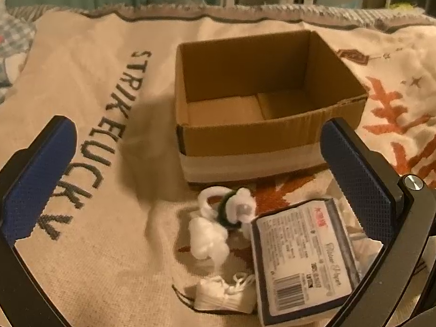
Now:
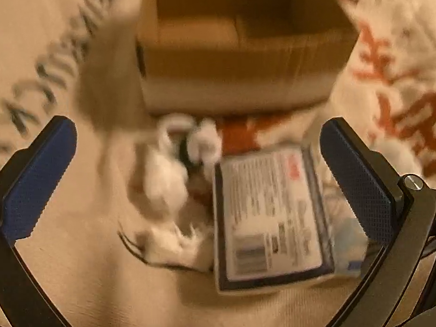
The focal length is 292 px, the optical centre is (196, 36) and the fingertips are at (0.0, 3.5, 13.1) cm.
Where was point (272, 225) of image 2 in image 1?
[306, 266]
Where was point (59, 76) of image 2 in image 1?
[102, 156]
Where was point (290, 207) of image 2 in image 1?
[320, 249]
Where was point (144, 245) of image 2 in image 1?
[193, 297]
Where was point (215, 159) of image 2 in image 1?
[251, 218]
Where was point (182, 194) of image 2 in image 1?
[224, 251]
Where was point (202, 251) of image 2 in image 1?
[245, 296]
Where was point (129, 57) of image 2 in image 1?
[164, 137]
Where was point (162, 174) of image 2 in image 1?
[206, 235]
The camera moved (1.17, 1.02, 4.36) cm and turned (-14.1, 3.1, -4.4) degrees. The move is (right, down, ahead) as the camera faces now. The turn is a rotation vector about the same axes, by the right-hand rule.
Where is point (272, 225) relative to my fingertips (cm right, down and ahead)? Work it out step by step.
Match in image 1: (306, 266)
Lens distortion: too large to triangulate
Depth by eye ≈ 16.9 cm
Right of the camera ≈ 5.3 cm
Down from the camera ≈ 13.3 cm
From the fingertips = (right, down, depth) - fingertips = (5.3, 13.3, 16.9) - (0.0, 3.5, 13.1) = (5.3, 9.8, 3.8) cm
Between the fingers? no
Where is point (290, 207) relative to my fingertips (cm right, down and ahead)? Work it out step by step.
Match in image 1: (320, 249)
Lens distortion: too large to triangulate
Depth by eye ≈ 17.6 cm
Right of the camera ≈ 6.8 cm
Down from the camera ≈ 12.3 cm
From the fingertips = (right, down, depth) - fingertips = (6.8, 12.3, 17.6) - (0.0, 3.5, 13.1) = (6.8, 8.8, 4.5) cm
Between the fingers? no
